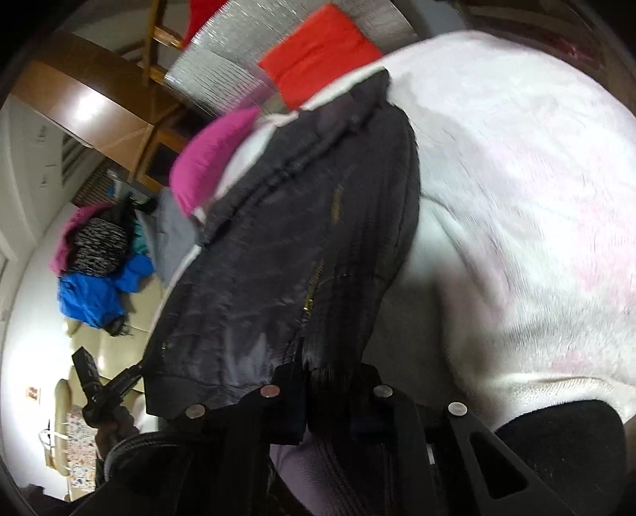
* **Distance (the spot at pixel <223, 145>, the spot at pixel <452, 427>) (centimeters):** 77
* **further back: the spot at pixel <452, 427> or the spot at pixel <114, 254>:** spot at pixel <114, 254>
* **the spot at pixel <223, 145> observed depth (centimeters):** 60
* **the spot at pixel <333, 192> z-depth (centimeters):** 24
